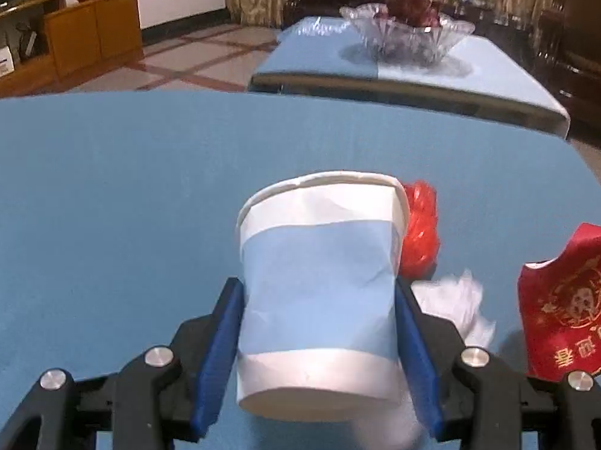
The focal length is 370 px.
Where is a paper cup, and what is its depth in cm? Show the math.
Pixel: (320, 239)
Endpoints: (246, 296), (394, 296)
Apparent size = 394 - 246 = 148 px
Actual size ≈ 4.5 cm
Depth = focal length · actual size / apparent size = 370 · 4.5 / 148 = 11.2 cm
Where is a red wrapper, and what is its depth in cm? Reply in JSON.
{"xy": [585, 318], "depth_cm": 15.2}
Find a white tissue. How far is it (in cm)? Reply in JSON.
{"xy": [387, 432], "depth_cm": 16.5}
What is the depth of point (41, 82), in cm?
192.7
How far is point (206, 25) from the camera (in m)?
3.45
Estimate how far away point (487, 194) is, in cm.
33.6
